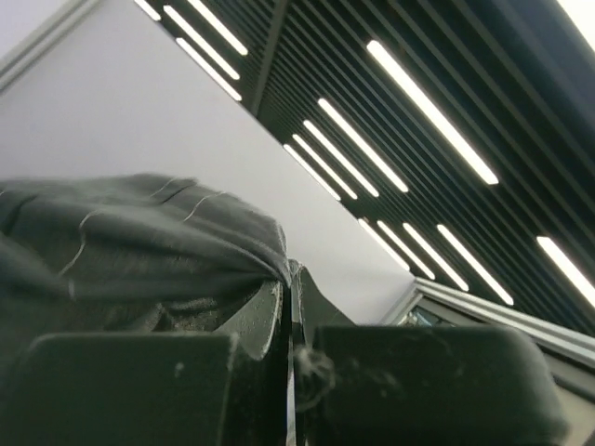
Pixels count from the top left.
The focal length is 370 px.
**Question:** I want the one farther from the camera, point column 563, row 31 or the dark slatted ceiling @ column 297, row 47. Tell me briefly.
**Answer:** The dark slatted ceiling @ column 297, row 47, by depth.

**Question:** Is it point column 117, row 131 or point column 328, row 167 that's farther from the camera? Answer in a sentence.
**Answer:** Point column 328, row 167 is more distant.

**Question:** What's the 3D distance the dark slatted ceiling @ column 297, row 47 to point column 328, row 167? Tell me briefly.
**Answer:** Best guess: 1.69 m.

